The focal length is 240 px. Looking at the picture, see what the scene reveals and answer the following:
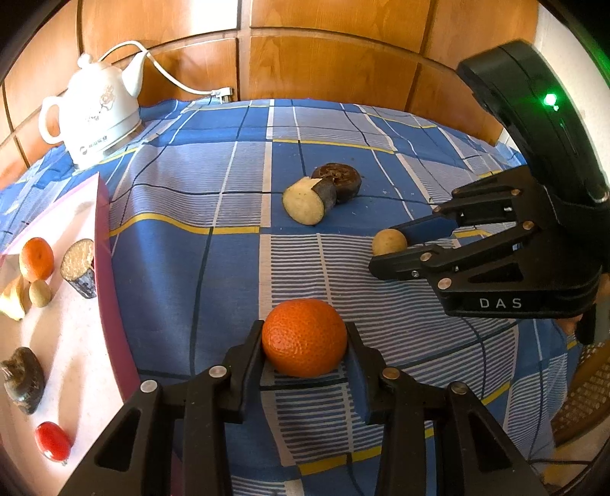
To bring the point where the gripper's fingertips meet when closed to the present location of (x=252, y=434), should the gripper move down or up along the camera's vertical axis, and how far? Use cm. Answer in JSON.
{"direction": "down", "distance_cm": 4.3}

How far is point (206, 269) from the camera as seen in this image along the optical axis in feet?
0.46

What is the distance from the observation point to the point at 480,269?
8.0 cm

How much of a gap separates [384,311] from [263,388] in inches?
3.35

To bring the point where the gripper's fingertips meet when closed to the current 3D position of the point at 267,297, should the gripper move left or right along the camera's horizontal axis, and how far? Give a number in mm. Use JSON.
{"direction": "left", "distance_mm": 21}

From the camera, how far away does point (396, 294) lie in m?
0.15

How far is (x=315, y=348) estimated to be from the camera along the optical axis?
0.09 m

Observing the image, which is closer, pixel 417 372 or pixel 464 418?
pixel 464 418

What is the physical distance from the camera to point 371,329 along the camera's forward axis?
0.13 metres

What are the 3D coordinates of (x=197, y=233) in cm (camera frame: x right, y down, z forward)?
(-7.8, -2.4, 15.9)

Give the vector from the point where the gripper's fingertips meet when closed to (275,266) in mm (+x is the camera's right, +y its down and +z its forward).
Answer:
(-18, -34, 20)

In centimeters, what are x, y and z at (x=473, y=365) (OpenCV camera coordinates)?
(10.8, 6.3, 11.0)

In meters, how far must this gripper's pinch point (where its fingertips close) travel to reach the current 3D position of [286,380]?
0.03

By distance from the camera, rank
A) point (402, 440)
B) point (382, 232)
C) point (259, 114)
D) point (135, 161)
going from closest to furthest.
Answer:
point (402, 440)
point (382, 232)
point (135, 161)
point (259, 114)

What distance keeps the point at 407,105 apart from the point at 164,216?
0.56 meters

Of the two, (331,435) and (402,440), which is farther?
(331,435)

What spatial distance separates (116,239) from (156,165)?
106mm

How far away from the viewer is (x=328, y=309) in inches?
4.11

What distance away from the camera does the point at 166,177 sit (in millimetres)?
191

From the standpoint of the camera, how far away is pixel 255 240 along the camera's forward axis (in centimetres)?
16.2

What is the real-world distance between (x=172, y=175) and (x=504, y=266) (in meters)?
0.27

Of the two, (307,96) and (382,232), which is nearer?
(382,232)

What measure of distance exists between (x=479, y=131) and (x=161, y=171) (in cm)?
78.0

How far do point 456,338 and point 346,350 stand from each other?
0.08 metres

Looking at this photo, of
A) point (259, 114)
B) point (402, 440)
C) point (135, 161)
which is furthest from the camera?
point (259, 114)

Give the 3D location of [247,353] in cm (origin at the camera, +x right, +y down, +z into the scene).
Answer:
(-2.2, 3.4, 8.7)

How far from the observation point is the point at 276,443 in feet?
0.28
